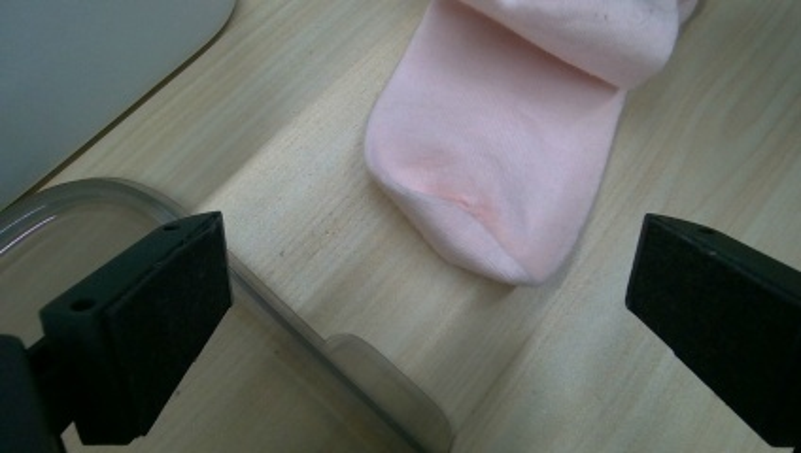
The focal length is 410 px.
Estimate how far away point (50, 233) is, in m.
0.12
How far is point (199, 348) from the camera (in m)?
0.08
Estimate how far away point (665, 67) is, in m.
0.16
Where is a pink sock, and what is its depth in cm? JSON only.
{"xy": [494, 119], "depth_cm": 14.6}
